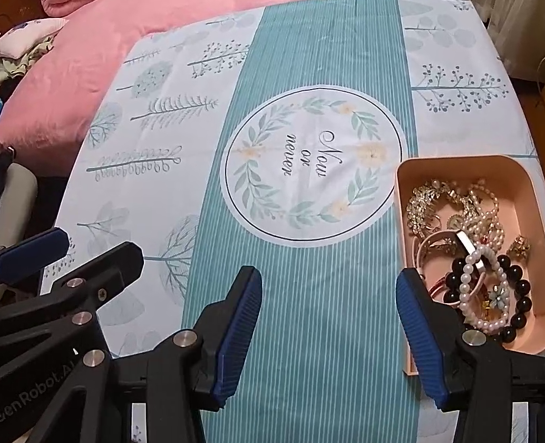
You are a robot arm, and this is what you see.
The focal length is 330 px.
1. How much more depth does the point at (130, 292) have than the point at (319, 289), in millimeters? Roughly is fine.
60mm
2. How much more depth does the point at (225, 196) have than the point at (457, 368), in millimeters? Roughly is fine.
292mm
3. How much more depth does the point at (213, 210) have than the pink open box @ (522, 208), in millimeters? Roughly is fine.
117mm
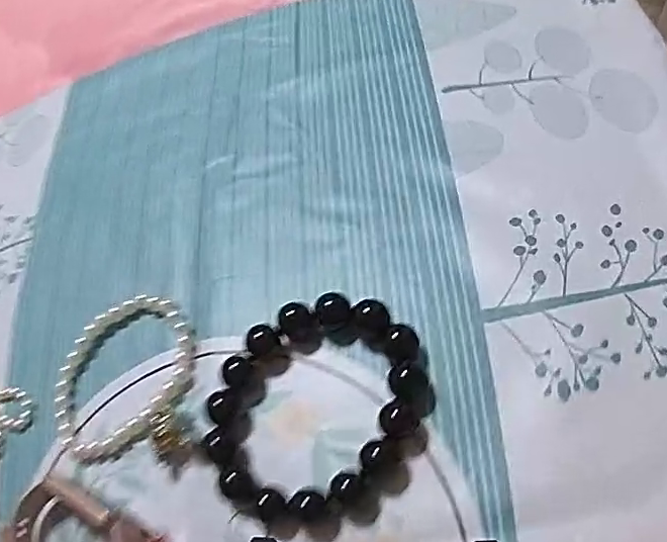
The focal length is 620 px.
4. How much more depth does the cloth @ (594, 171) have than the point at (288, 472), in millimeters? Roughly is fine.
37mm
5. How much more depth does the point at (138, 510) have than the point at (656, 478), in millimeters? Roughly is fine.
40mm
6. How much more depth does the point at (3, 208) have than the point at (571, 528), in millimeters? Roughly is fine.
163mm
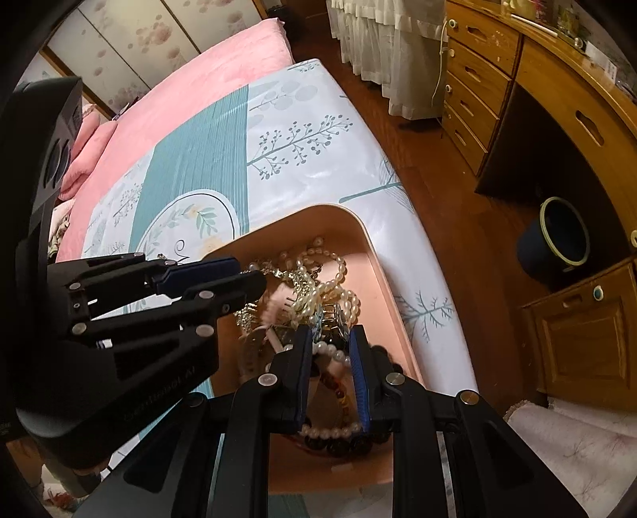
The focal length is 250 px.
7. How much more depth does the point at (208, 245) have than the point at (245, 309), in millimeters? Roughly is fine.
50mm
8. How much more depth does the point at (332, 82) have than the point at (346, 324), in millimeters? Roughly is fine.
103mm
9. How much more depth does the point at (434, 90) have than the point at (322, 167), in millimeters? Roughly is fine.
545mm
